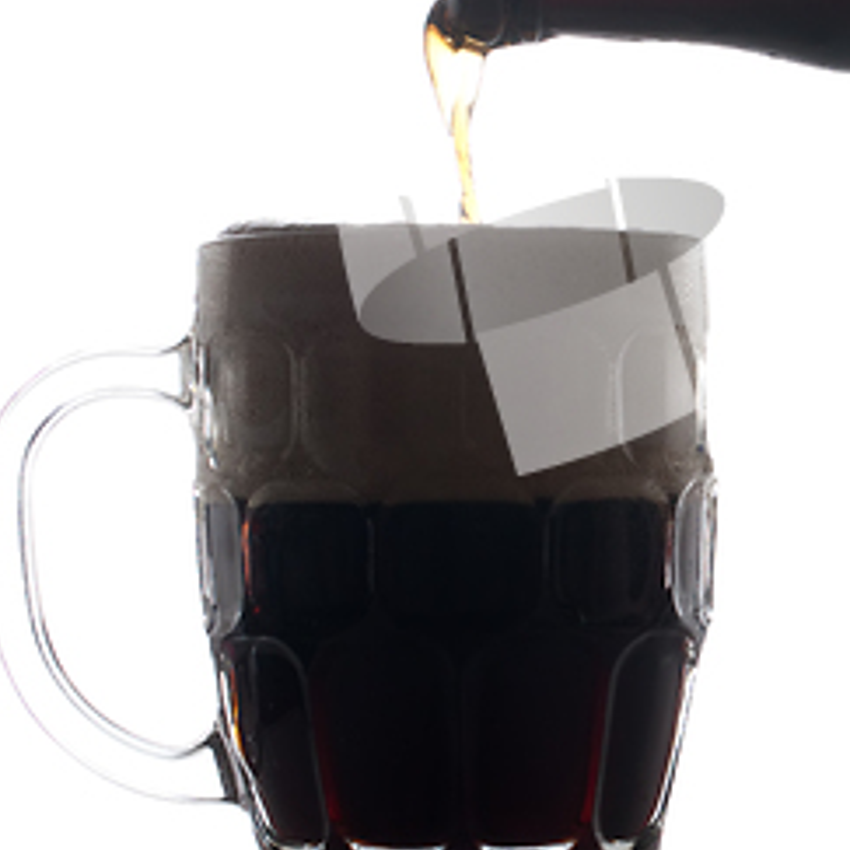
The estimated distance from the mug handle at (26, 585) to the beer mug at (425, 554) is 0.085 metres.
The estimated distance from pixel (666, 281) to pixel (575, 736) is 0.084 metres.
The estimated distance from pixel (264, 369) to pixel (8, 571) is 0.069 metres.
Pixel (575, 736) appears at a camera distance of 0.520 metres.
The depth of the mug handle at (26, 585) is 0.543 metres.
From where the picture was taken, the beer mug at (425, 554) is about 0.510 metres away.
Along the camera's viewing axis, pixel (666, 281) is 0.536 metres out.
